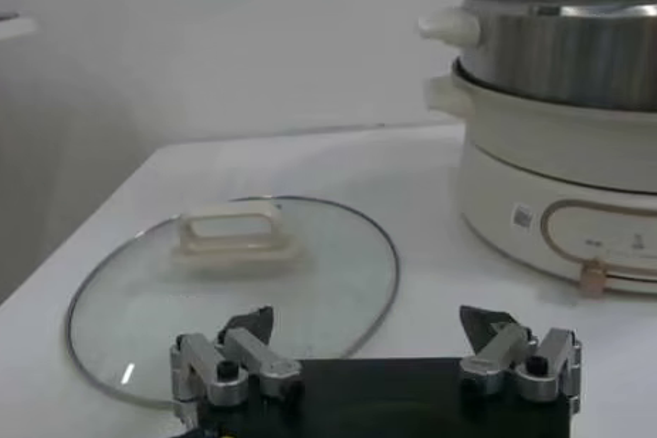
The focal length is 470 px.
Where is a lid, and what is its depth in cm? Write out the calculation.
Pixel: (186, 278)
Opposite edges: (66, 340), (393, 249)
Size in pixels = √((393 - 66)² + (340 - 249)²) = 339 px
Physical size ≈ 27.9 cm
Depth = focal length · physical size / size in pixels = 470 · 27.9 / 339 = 38.7 cm
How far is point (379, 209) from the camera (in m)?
0.51
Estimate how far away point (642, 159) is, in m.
0.29
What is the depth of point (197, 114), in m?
0.74
